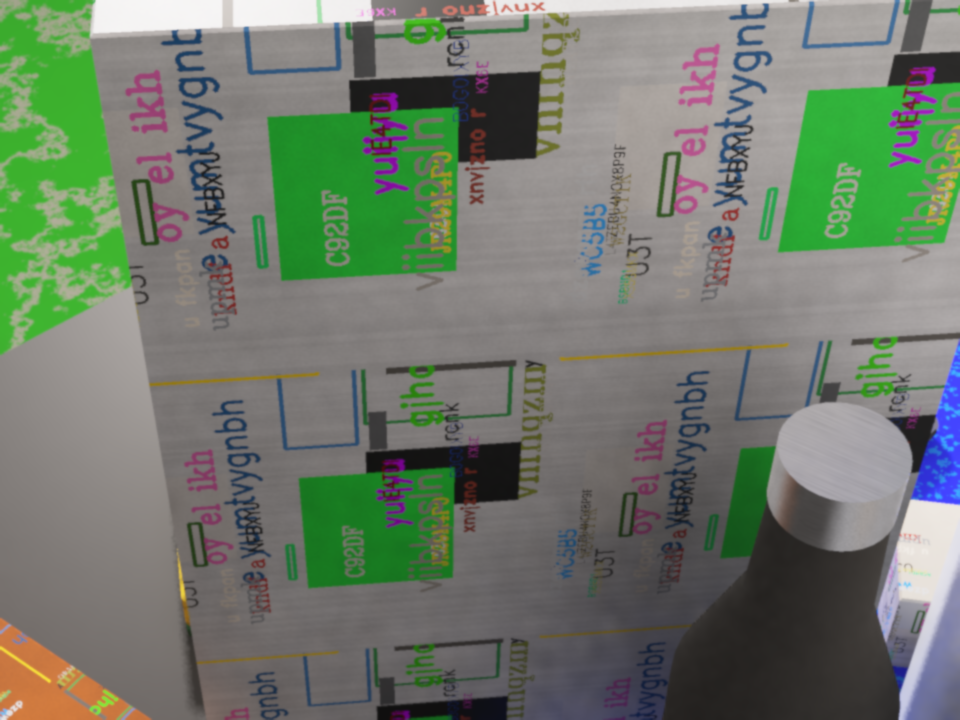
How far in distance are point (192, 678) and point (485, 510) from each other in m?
0.181

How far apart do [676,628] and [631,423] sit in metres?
0.099

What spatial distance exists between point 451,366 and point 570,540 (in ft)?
0.274

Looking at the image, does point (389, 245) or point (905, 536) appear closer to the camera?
point (389, 245)

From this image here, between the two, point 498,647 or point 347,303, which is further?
point 498,647

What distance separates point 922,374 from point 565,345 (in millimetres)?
100

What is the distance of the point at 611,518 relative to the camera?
49.8 cm

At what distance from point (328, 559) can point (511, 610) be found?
6.2 centimetres

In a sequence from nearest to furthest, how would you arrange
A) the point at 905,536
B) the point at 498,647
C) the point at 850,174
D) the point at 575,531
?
the point at 850,174, the point at 575,531, the point at 498,647, the point at 905,536

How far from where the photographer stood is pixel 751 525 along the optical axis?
1.664 feet

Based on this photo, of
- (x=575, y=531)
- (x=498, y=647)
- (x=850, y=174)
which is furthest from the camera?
(x=498, y=647)

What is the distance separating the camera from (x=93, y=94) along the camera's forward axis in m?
2.111

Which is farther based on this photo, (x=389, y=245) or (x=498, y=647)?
(x=498, y=647)

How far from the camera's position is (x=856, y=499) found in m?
0.377

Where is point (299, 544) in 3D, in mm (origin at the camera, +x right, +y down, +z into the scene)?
(-51, 52, 492)

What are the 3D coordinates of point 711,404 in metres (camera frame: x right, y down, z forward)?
(0.063, 0.012, 0.467)

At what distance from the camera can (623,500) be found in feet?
1.617

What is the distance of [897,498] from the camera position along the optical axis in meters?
0.383

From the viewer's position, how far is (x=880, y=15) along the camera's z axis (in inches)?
15.02

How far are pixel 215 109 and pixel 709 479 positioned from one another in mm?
187

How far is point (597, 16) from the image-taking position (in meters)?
0.374

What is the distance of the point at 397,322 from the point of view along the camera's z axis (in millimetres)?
433

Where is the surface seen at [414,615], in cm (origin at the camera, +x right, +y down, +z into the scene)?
(-2.0, 7.7, 52.2)
